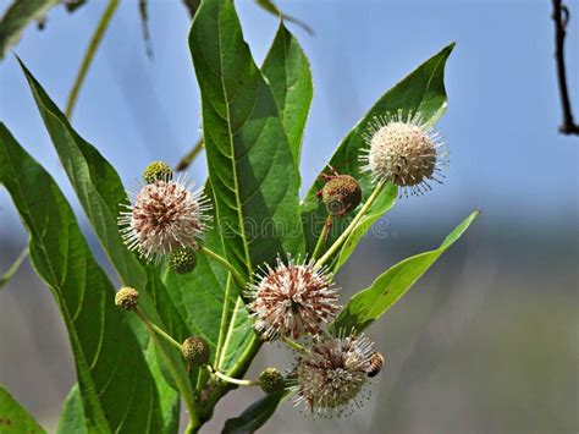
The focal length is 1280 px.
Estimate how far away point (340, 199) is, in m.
0.453
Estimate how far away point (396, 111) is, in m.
0.479
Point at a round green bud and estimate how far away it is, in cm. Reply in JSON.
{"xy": [341, 194], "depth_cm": 45.2}
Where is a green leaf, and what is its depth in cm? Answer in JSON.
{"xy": [351, 147], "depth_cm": 48.3}
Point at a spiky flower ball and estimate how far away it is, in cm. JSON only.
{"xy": [165, 218], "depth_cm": 45.1}
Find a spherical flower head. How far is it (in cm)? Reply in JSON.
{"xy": [292, 300], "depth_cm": 43.5}
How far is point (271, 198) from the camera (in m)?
0.454
